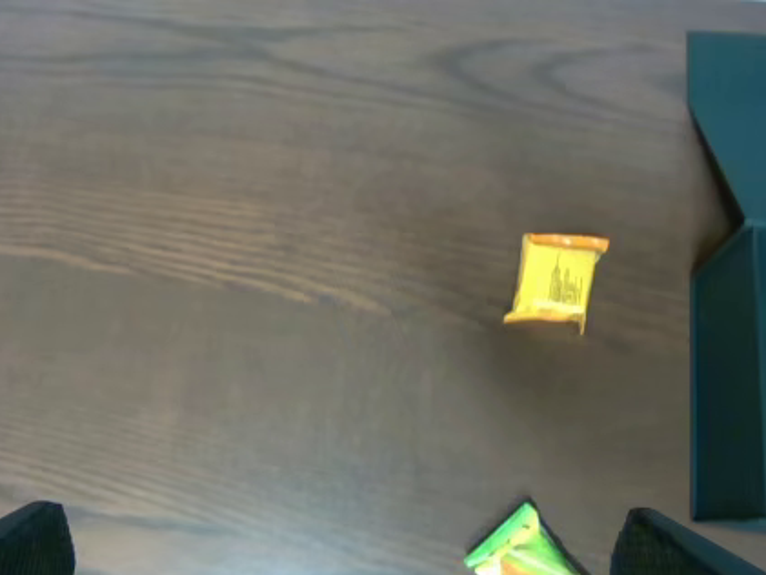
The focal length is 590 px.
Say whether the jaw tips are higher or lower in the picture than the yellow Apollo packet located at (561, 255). Lower
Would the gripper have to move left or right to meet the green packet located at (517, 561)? Right
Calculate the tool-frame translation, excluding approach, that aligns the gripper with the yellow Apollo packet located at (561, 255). Right 16.6 cm, down 7.2 cm
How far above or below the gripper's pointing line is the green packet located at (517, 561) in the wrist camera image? Down 22.7 cm
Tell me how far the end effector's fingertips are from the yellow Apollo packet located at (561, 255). 39.0 cm
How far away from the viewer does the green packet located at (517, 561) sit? 37.5 cm
